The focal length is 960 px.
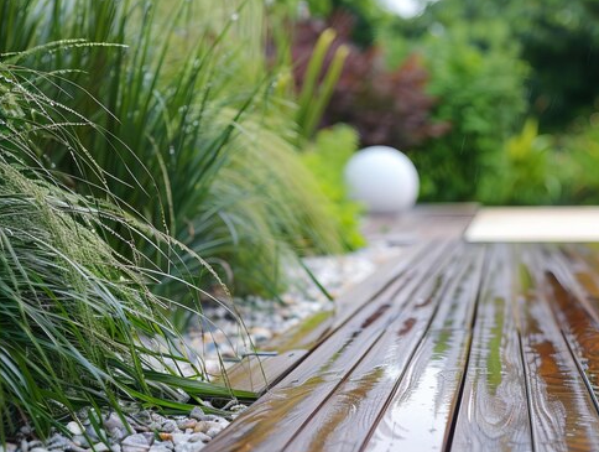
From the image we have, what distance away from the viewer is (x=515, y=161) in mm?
10491

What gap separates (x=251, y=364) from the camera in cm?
231

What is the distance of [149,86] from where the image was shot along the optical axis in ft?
9.02

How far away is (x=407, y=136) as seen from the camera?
9.21m

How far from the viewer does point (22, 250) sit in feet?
5.80

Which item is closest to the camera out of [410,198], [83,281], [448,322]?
[83,281]

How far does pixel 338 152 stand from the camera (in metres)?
6.90

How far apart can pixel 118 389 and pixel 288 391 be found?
13.9 inches

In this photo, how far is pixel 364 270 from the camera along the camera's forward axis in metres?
4.29

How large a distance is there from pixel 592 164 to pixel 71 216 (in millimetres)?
9242

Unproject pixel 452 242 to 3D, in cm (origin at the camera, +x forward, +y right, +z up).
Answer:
(566, 90, -10)

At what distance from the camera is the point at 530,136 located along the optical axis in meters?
10.4

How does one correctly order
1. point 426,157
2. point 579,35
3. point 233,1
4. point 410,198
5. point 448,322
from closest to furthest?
point 448,322 < point 233,1 < point 410,198 < point 426,157 < point 579,35

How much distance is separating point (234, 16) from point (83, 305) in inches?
46.1

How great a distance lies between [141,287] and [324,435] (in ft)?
1.43

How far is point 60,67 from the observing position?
2.50 metres

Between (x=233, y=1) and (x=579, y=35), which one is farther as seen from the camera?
(x=579, y=35)

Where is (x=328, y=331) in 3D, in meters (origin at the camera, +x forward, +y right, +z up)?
(2.72, 0.08, -0.30)

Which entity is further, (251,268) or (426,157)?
(426,157)

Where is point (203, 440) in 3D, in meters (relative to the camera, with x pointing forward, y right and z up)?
(1.71, -0.17, -0.38)

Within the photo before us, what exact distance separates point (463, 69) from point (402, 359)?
27.0 ft

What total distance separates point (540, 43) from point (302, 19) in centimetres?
694

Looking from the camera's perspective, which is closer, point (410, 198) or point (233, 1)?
point (233, 1)
